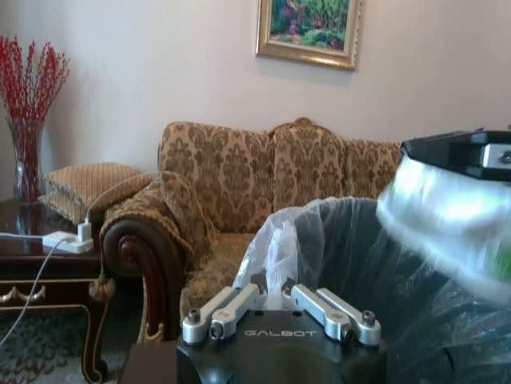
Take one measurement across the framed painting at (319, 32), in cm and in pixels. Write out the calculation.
Actual size ≈ 79.9 cm
Endpoints: (257, 29), (358, 35)
Apparent size = √((358 - 257)² + (35 - 29)²) = 101 px
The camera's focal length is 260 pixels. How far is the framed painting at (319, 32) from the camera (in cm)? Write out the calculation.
Depth = focal length × actual size / apparent size = 260 × 79.9 / 101 = 205.7 cm
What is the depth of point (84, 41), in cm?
174.7
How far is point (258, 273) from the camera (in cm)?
21.8
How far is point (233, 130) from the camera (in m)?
1.77
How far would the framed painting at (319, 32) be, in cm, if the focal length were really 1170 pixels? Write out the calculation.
Depth = focal length × actual size / apparent size = 1170 × 79.9 / 101 = 925.6 cm
